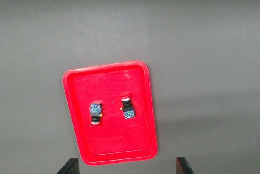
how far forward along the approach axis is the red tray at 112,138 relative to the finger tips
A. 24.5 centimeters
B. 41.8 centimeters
B.
